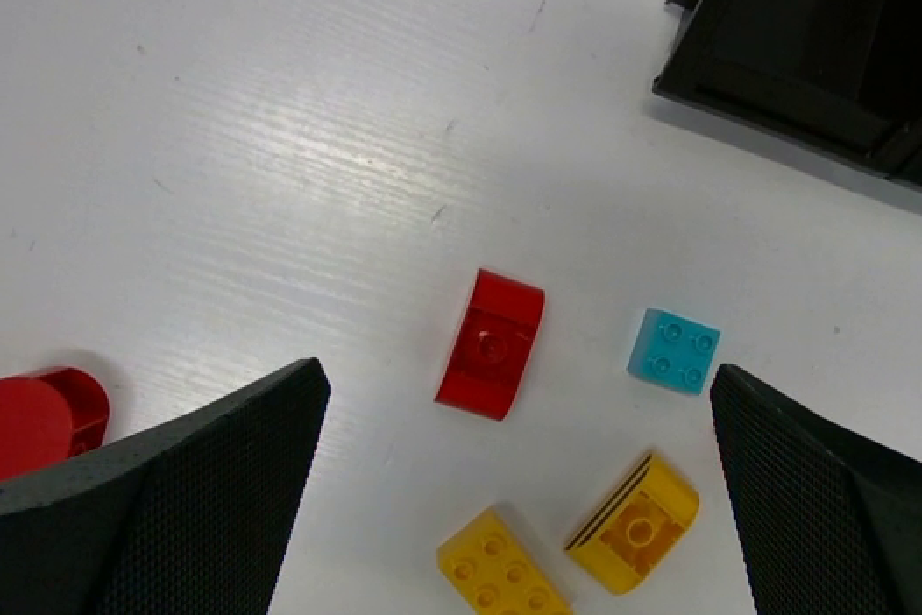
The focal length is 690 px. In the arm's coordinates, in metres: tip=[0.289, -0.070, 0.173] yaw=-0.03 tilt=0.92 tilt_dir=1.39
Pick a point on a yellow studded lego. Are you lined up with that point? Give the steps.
Yellow studded lego: pixel (484, 561)
Going straight down, the gripper lands at: (468, 342)
Gap right in the picture ≈ 0.009 m
Gap up in the picture ≈ -0.096 m
Picture right, in the arm's axes = (cos(yaw), sin(yaw)) = (cos(-0.03), sin(-0.03)) = (1.000, -0.030)
Picture up, in the arm's axes = (-sin(yaw), cos(yaw)) = (0.030, 1.000)
Move = gap right × picture right + gap up × picture up = 0.009 × (1.000, -0.030) + (-0.096) × (0.030, 1.000) = (0.006, -0.096) m
New position = tip + move = (0.289, -0.070) + (0.006, -0.096) = (0.295, -0.166) m
Length of the move = √(0.006² + (-0.096)²) = 0.096 m
Lined up (within 0.02 m)? 0.096 ≥ 0.02, so no
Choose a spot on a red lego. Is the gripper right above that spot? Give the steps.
Red lego: pixel (488, 360)
Going straight down, the gripper lands at: (468, 342)
Gap right in the picture ≈ 0.009 m
Gap up in the picture ≈ -0.008 m
Picture right, in the arm's axes = (cos(yaw), sin(yaw)) = (cos(-0.03), sin(-0.03)) = (1.000, -0.030)
Picture up, in the arm's axes = (-sin(yaw), cos(yaw)) = (0.030, 1.000)
Move = gap right × picture right + gap up × picture up = 0.009 × (1.000, -0.030) + (-0.008) × (0.030, 1.000) = (0.009, -0.008) m
New position = tip + move = (0.289, -0.070) + (0.009, -0.008) = (0.298, -0.078) m
Length of the move = √(0.009² + (-0.008)²) = 0.012 m
Lined up (within 0.02 m)? 0.012 < 0.02, so yes
